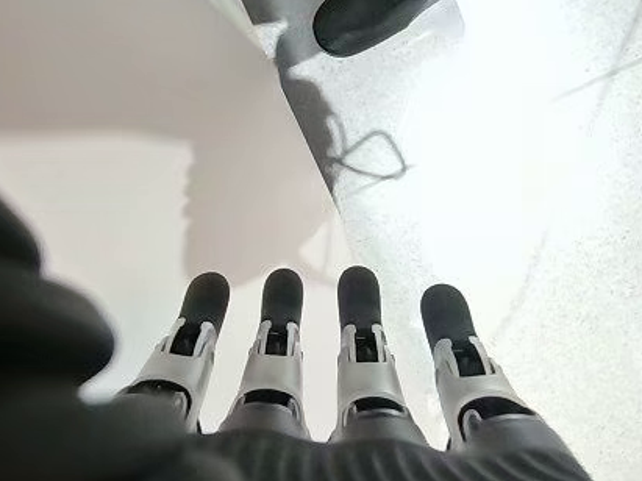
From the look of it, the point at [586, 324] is 58.6 centimeters from the camera.
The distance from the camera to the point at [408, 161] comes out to 58.9 centimeters.
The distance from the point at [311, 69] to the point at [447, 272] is 30.1 centimeters.
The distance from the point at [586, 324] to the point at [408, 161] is 29.3 centimeters.
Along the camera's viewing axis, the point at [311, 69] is 58.9 centimeters out.
